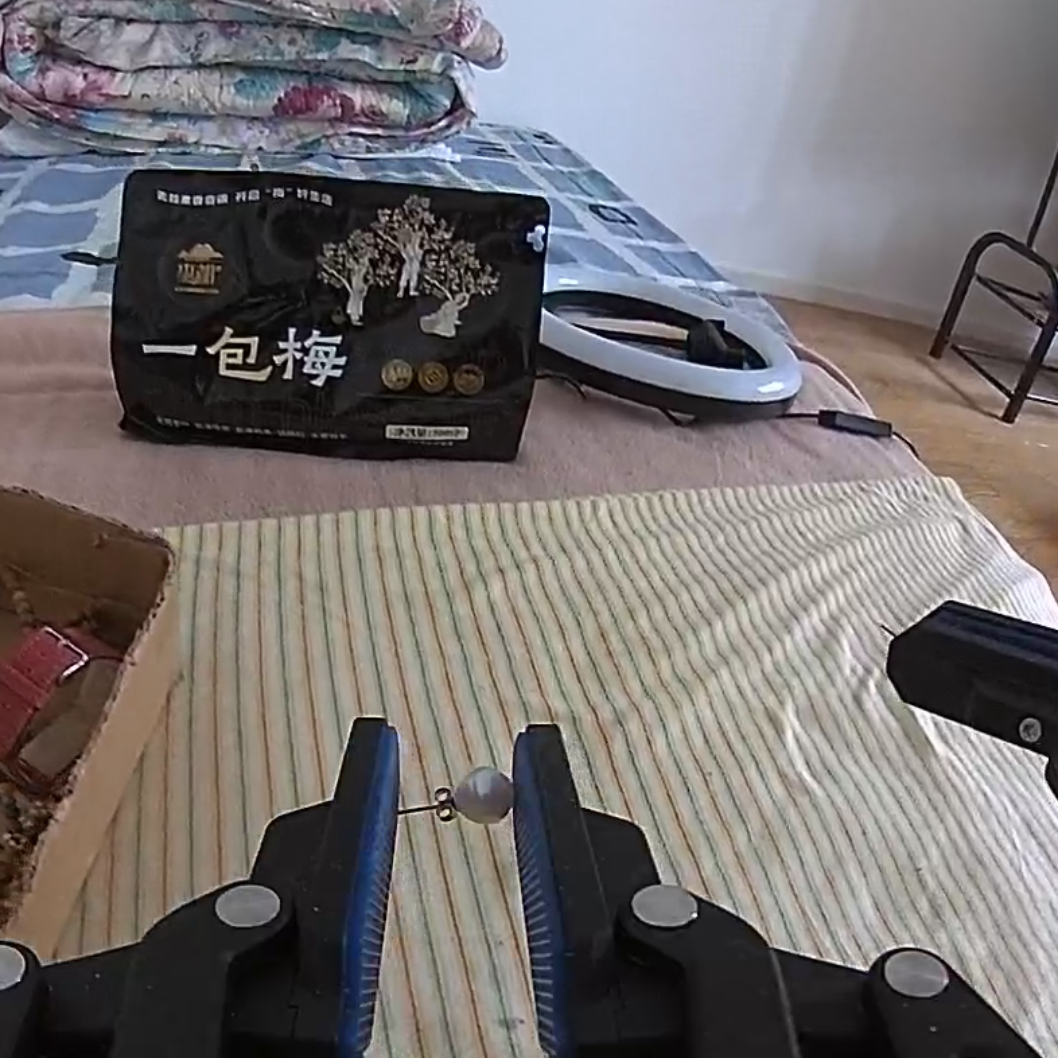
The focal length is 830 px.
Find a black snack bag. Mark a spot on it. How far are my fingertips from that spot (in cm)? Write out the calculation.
Where the fingertips would meet: pixel (447, 754), depth ≈ 13.1 cm
Black snack bag: pixel (333, 315), depth ≈ 43.8 cm
Forward = object depth - fingertip depth = 43.8 - 13.1 = 30.7 cm
Right of the fingertips ≈ -6.3 cm
Down from the fingertips ≈ -15.5 cm
Straight-line distance = √(forward² + right² + down²) = √(30.7² + (-6.3)² + (-15.5)²) = 35.0 cm
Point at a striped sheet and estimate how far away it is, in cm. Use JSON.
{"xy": [716, 658], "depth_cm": 37.2}
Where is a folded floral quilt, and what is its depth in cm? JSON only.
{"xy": [238, 46], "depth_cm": 97.1}
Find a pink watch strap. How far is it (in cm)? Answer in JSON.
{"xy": [23, 692], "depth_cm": 22.7}
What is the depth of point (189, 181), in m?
0.40
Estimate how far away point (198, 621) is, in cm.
34.6
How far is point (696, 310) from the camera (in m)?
0.71
